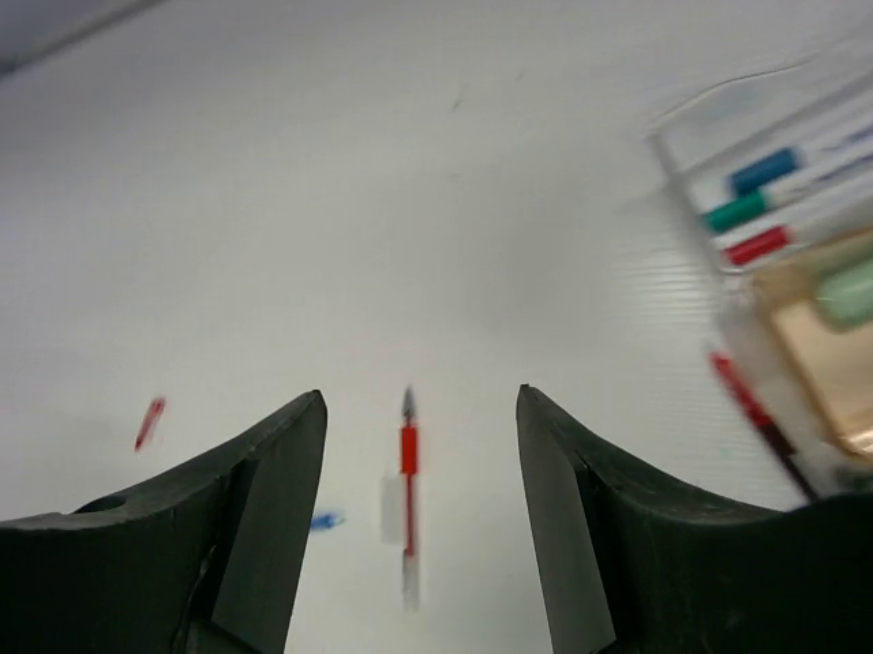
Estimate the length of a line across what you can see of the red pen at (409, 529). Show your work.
Physical size ≈ 13.8 cm
Endpoints: (408, 387), (411, 608)
Apparent size = √((411 - 408)² + (608 - 387)²) = 221 px
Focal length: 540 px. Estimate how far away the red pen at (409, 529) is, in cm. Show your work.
Depth = focal length × physical size / apparent size = 540 × 13.8 / 221 = 33.7 cm
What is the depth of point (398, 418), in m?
0.356
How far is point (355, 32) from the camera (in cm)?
42.3
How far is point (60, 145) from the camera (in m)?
0.593
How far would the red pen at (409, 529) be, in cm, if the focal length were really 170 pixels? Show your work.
Depth = focal length × physical size / apparent size = 170 × 13.8 / 221 = 10.6 cm
